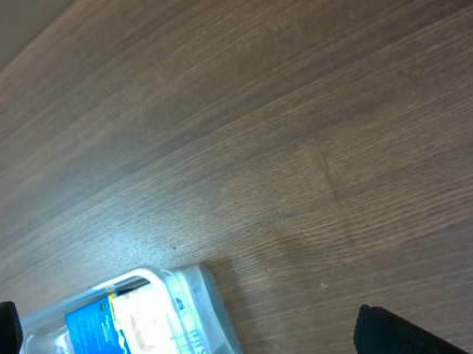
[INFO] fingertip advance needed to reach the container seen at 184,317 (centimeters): 14.8
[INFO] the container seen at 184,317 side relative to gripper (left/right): left
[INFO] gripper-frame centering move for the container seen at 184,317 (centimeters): 1.1 left; 14.4 down
